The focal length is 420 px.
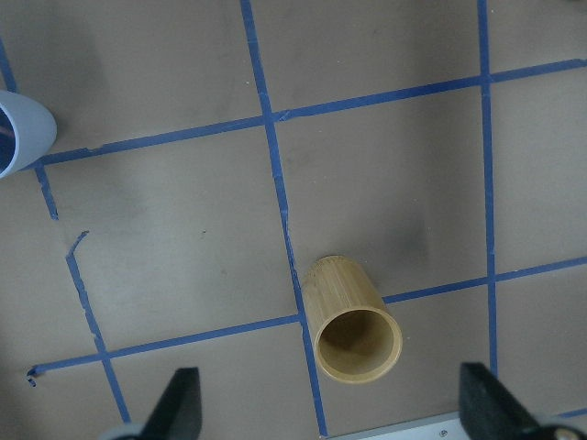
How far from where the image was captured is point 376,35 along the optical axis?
1.432ft

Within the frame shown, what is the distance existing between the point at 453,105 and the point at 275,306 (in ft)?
1.011

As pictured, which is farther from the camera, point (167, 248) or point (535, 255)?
point (535, 255)

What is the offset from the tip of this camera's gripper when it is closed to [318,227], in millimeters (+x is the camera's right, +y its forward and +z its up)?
(12, 331, 48)

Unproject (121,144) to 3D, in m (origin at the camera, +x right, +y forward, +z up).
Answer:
(-0.186, 0.444, 0.076)

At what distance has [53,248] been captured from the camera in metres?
0.470

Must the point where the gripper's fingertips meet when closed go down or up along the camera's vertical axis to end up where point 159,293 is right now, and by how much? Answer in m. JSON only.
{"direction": "down", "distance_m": 0.030}

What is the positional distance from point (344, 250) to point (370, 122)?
0.494ft

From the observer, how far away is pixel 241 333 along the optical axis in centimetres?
52.1

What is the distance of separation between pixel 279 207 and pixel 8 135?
0.933 ft

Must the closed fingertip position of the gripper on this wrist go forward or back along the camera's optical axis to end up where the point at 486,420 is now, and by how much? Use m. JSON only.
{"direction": "back", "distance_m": 0.034}

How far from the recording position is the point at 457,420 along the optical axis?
57.9cm

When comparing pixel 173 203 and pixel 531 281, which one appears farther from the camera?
pixel 531 281

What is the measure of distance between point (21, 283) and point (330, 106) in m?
0.399

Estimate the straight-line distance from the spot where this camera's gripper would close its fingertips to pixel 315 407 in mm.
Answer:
447

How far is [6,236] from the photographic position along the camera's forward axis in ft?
1.512

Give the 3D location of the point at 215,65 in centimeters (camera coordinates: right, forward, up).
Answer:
(-8.4, 43.1, 15.4)

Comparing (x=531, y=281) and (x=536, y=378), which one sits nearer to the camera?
(x=531, y=281)

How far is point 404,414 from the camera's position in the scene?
580 millimetres

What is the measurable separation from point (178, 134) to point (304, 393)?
1.189ft

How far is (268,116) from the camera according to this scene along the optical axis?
17.72 inches

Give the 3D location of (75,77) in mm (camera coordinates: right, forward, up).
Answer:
(-223, 422, 140)

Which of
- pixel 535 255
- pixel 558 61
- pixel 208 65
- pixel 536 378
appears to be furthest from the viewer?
pixel 536 378

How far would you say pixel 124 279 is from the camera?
0.487 meters

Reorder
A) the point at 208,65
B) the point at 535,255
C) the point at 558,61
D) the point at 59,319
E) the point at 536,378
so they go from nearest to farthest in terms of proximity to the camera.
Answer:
the point at 208,65
the point at 558,61
the point at 59,319
the point at 535,255
the point at 536,378

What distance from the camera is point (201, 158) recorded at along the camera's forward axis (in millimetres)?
456

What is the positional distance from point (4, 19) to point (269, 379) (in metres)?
0.488
